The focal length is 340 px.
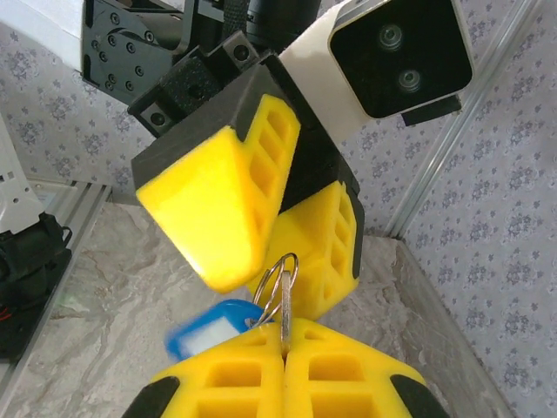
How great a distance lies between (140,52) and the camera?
0.204 m

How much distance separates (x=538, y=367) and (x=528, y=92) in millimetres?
485

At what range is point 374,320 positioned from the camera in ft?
2.103

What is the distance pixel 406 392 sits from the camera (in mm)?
57

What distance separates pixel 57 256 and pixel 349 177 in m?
0.565

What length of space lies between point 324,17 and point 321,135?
0.154ft

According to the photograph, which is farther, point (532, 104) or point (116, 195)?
point (116, 195)

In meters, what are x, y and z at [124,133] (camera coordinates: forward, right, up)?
(0.689, -0.315, 0.154)

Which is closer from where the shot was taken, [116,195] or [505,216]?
[505,216]

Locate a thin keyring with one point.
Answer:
(281, 263)

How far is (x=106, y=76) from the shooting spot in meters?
0.222

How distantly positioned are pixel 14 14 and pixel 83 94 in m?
0.443

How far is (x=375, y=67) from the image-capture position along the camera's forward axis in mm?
126

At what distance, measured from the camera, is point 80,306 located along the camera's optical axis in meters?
0.504

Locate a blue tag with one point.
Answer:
(210, 326)

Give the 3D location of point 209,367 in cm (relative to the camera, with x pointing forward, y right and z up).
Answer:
(6.8, -1.4, -3.2)

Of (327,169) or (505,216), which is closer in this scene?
(327,169)

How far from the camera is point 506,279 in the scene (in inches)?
24.48

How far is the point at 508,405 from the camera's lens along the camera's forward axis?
0.574m

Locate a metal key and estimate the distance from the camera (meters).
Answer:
[285, 298], 0.080 meters
